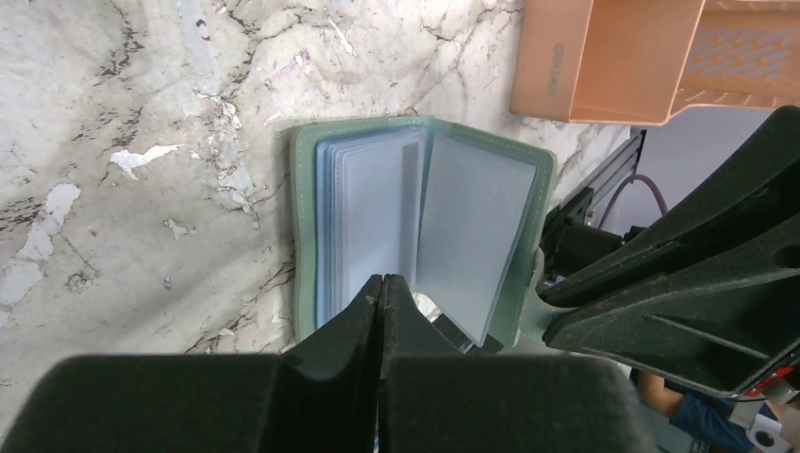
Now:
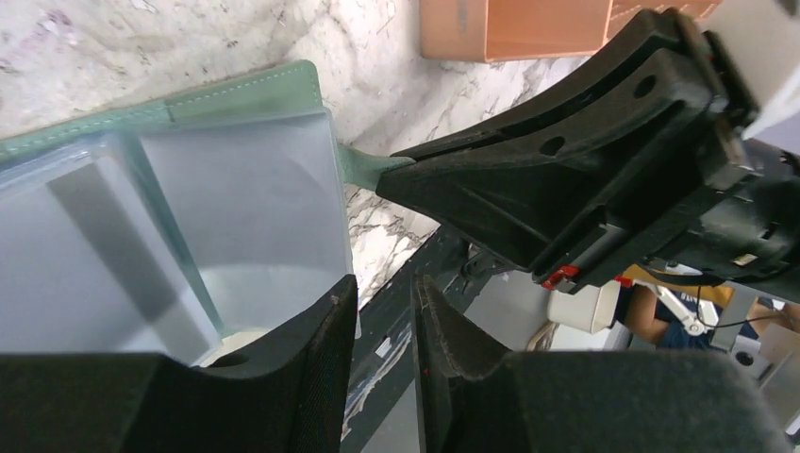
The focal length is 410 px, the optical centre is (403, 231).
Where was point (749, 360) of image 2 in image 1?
[770, 441]
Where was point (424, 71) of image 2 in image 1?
[509, 123]
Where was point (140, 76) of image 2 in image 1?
[336, 101]
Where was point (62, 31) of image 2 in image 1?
[304, 63]
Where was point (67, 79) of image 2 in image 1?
[297, 98]
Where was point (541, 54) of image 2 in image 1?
[615, 120]
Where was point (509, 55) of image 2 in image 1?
[588, 118]
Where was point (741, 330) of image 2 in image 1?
[760, 409]
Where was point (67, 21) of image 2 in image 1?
[308, 57]
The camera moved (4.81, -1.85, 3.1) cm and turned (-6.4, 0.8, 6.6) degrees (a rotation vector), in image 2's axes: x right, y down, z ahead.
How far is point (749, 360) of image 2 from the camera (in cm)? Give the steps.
In image 1: (770, 441)
Lens distortion: small
Without the rotation = (770, 441) rotated by (6.4, -0.8, -6.6) degrees = (762, 344)
Parallax in y = 344 - 360 = -16 px
Pixels from centre = 344 - 231 = 113 px
Depth = (focal length * move down - pixels from centre * move ahead) / parallax = (410 * (-1.85) - 113 * 3.1) / (-16) = (-758.5 - 350.3) / (-16) = -1108.8 / (-16) = 69.3 cm
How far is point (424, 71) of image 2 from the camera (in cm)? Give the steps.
In image 1: (509, 123)
Lens distortion: small
Without the rotation = (509, 123) rotated by (6.4, -0.8, -6.6) degrees = (491, 61)
Parallax in x = 491 - 424 = 67 px
Pixels from centre = 491 - 403 = 88 px
Depth = (focal length * move right - pixels from centre * move ahead) / parallax = (410 * 4.81 - 88 * 3.1) / 67 = (1972.1 - 272.8) / 67 = 1699.3 / 67 = 25.4 cm
